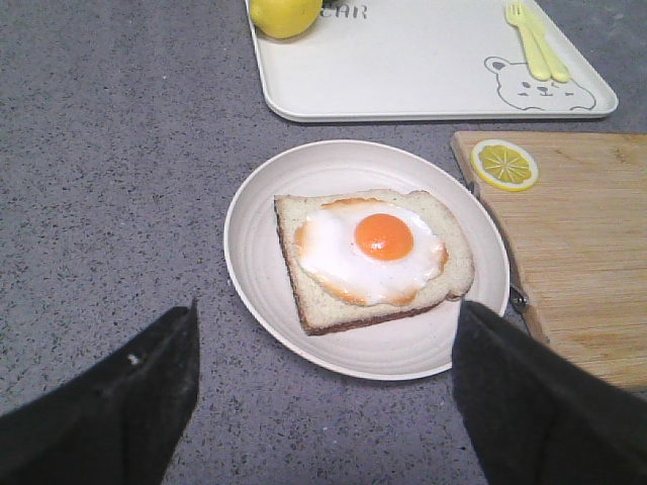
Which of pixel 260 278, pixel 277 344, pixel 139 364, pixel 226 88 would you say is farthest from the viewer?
pixel 226 88

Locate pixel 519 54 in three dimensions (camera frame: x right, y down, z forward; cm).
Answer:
(22.7, -19.4, 58.3)

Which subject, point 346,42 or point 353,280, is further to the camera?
point 346,42

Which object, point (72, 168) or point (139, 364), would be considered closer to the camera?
point (139, 364)

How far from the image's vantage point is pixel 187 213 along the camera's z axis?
36.4cm

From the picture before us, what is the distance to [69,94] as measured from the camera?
16.61 inches

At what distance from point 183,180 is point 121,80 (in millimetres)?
133

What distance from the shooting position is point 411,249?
34.3cm

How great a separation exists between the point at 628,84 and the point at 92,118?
57.8 cm

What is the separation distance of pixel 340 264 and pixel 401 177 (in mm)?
114

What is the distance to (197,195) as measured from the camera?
376 millimetres

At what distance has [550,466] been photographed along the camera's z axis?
77mm

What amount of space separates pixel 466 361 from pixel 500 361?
0.01 meters

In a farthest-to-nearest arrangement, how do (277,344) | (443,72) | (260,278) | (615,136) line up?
(443,72) → (615,136) → (260,278) → (277,344)

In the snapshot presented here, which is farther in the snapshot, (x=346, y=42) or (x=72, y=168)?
(x=346, y=42)

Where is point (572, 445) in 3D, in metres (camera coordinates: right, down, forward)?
(0.036, 0.032, 0.072)

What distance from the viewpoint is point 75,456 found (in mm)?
66

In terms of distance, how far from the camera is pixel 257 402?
0.944ft

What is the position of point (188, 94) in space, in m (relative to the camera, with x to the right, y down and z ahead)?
(-0.122, -0.113, 0.446)

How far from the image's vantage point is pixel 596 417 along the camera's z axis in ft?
0.23

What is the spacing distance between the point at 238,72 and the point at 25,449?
45.2 cm

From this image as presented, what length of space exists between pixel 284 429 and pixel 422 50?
1.442 feet

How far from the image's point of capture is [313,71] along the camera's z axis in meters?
0.50
